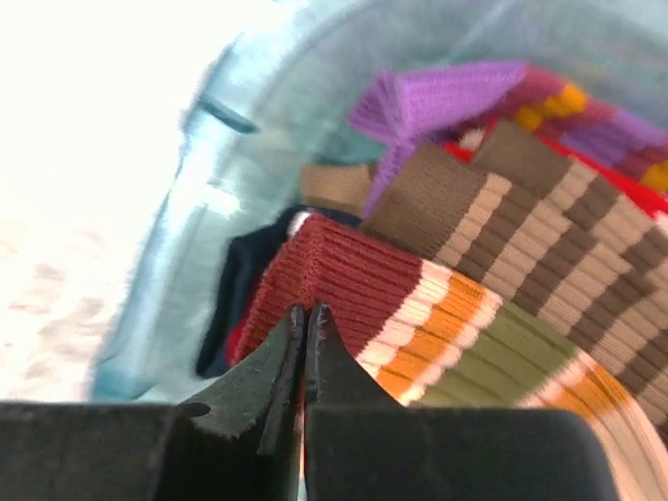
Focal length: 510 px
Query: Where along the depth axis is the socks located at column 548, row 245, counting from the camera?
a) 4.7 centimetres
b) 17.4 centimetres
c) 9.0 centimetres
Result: b
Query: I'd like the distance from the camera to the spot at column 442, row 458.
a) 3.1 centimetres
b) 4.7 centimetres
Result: a
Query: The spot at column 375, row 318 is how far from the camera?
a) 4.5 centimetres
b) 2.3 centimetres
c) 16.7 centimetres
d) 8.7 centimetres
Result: c
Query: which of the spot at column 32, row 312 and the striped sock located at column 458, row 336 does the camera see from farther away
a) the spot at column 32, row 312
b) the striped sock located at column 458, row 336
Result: a
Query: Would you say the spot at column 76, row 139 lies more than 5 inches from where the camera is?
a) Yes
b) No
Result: a
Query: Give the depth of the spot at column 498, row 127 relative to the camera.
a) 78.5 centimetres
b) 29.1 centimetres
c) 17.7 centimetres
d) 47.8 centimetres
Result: c
